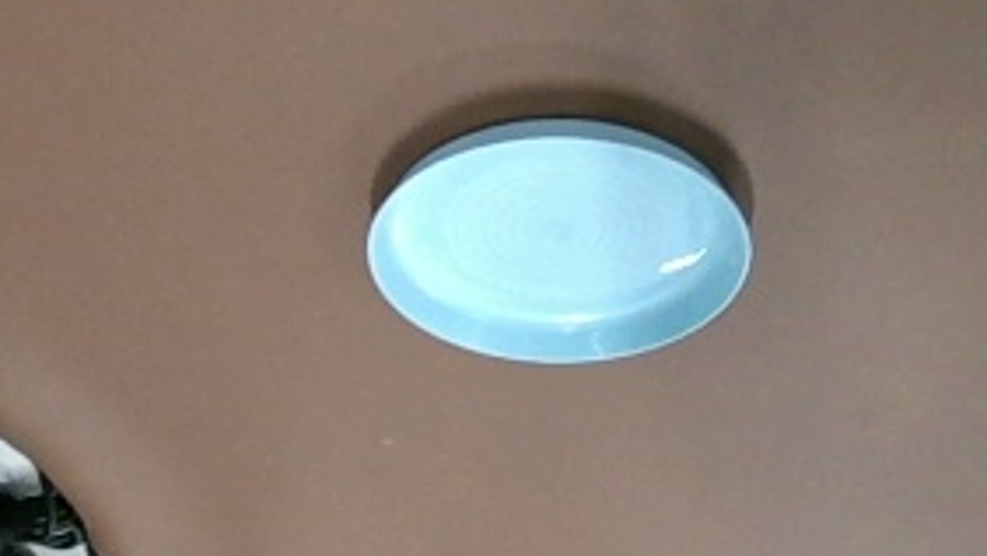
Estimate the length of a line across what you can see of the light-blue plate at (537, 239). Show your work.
Actual size ≈ 18.6 cm
Edge pixels: (369, 241), (750, 241)
Apparent size = 750 - 369 = 381 px
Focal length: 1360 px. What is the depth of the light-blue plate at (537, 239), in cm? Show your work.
Distance from the camera = focal length · actual size / apparent size = 1360 · 18.6 / 381 = 66.4 cm
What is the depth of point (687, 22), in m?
0.56
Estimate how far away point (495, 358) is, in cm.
78.7
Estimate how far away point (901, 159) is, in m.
0.62
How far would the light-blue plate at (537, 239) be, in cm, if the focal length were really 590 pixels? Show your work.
Distance from the camera = focal length · actual size / apparent size = 590 · 18.6 / 381 = 28.8 cm
